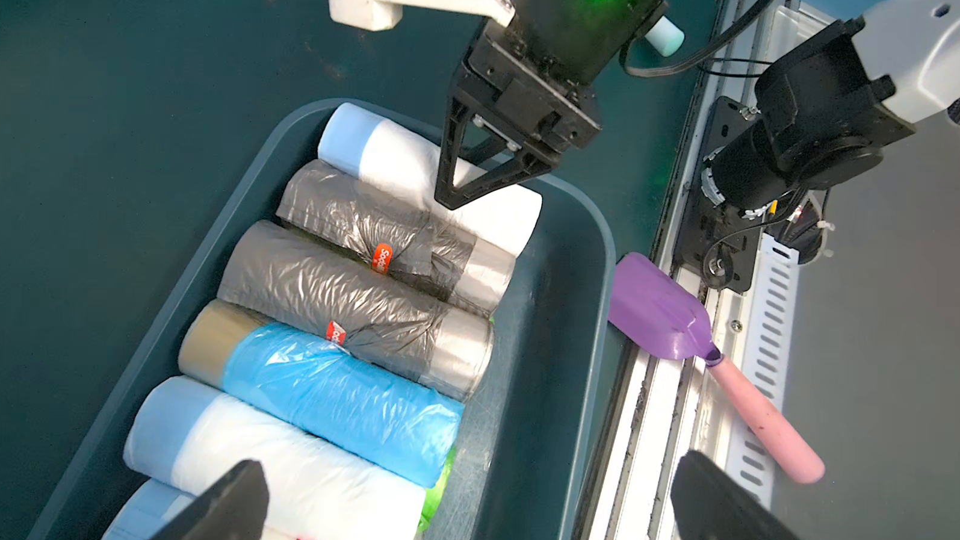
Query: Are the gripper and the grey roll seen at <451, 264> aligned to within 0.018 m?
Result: No.
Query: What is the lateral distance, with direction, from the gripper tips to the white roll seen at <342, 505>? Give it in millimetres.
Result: For the white roll seen at <342, 505>: 60 mm left.
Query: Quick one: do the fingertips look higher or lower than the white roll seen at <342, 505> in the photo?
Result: In the photo, the fingertips appear higher than the white roll seen at <342, 505>.
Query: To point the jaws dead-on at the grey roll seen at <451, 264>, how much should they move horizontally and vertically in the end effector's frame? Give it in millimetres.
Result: The alignment correction needed for the grey roll seen at <451, 264> in gripper coordinates is 9 mm left and 40 mm down.
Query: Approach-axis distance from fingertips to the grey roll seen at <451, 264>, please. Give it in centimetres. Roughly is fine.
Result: Something like 15 cm.
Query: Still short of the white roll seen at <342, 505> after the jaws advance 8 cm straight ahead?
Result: No.
